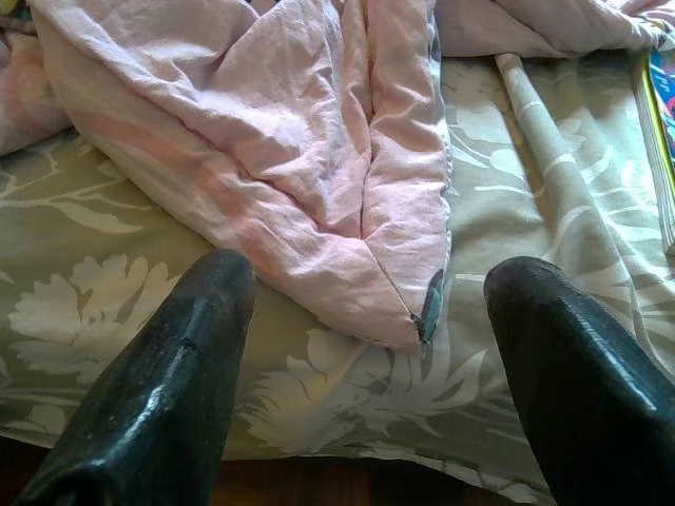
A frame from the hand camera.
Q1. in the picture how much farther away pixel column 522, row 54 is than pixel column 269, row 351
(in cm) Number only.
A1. 10.2

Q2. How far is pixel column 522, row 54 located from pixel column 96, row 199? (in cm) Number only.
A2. 32.2

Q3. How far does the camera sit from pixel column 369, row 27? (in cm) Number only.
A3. 26.3

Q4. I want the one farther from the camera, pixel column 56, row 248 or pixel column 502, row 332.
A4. pixel column 56, row 248

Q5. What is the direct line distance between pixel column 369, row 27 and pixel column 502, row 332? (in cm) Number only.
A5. 23.0

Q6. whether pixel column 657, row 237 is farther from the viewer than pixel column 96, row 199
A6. yes

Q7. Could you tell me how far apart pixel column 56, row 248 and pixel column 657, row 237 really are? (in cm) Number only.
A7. 36.0

